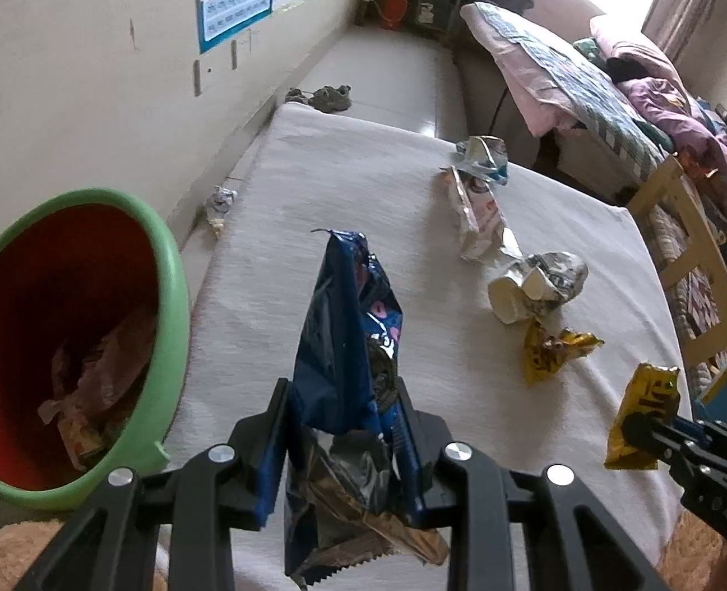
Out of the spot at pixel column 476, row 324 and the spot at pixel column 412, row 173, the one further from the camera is the spot at pixel column 412, row 173.
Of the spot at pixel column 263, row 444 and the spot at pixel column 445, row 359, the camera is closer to the spot at pixel column 263, row 444.
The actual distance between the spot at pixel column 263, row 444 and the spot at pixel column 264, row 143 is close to 30.5 cm.
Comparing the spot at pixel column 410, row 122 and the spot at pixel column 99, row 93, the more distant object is the spot at pixel column 410, row 122.
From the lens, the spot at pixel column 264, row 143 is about 30.8 cm away.
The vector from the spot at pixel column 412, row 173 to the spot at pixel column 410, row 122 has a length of 104.2 cm.
